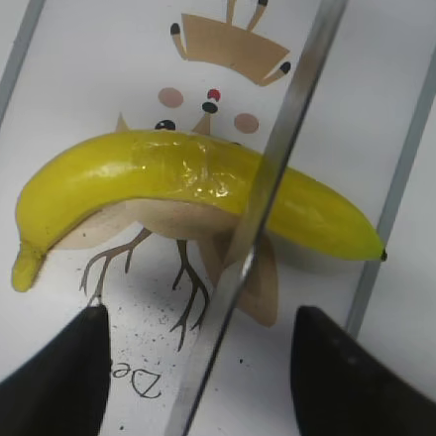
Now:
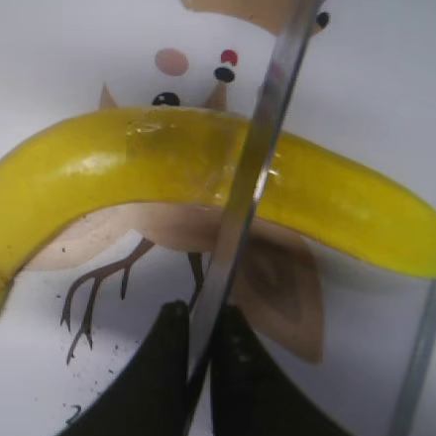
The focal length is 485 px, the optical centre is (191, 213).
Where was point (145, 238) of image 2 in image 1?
[145, 228]
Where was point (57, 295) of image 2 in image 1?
[78, 268]
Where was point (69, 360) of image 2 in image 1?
hidden
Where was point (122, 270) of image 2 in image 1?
[126, 251]
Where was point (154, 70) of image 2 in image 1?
[157, 103]
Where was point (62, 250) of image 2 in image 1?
[83, 234]
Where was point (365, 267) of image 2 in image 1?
[312, 255]
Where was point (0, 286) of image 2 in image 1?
[38, 258]
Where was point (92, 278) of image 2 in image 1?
[104, 257]
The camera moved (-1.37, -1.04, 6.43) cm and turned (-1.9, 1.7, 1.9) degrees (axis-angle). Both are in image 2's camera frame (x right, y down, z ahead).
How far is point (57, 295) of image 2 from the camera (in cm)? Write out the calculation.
Same point in image 1: (78, 268)
Lens distortion: small
With the camera's turn undone = (78, 268) rotated by (1.9, -1.7, -1.9) degrees = (65, 256)
Shift in y = 256 − 295 = -39 px
Pixels from centre = 256 − 213 = 43 px
Depth = (focal length × move down − pixels from centre × move ahead) ÷ shift = (485 × (-1.04) − 43 × 6.43) ÷ (-39) = (-504.4 − 276.49) ÷ (-39) = -780.89 ÷ (-39) = 20.0 cm
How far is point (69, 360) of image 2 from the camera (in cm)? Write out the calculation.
Same point in image 1: hidden, so can't triangulate
Depth by eye ≈ 19.5 cm
